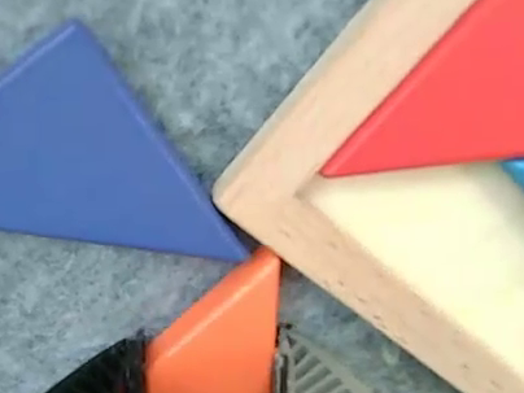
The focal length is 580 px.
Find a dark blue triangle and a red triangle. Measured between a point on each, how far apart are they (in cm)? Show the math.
Dark blue triangle: pixel (55, 154), depth ≈ 8.2 cm
Red triangle: pixel (512, 84), depth ≈ 8.1 cm
Difference across the image ≈ 6.4 cm
Depth difference = 8.2 − 8.1 = 0.1 cm
Straight-line distance = √(difference across the image² + depth difference²) = √(6.4² + 0.1²) = 6.4 cm
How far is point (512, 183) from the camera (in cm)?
9.6
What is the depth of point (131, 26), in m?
0.083
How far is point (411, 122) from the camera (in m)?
0.083
